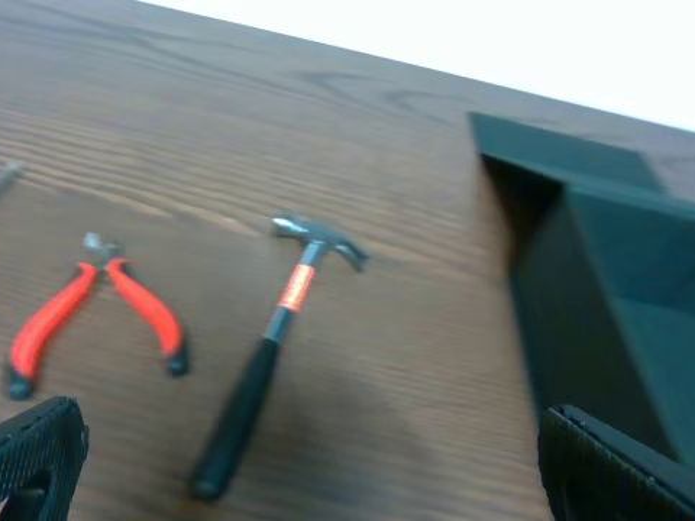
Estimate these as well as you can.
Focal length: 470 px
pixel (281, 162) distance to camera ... 379mm
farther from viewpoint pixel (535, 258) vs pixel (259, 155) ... pixel (259, 155)
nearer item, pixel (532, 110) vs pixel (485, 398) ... pixel (485, 398)
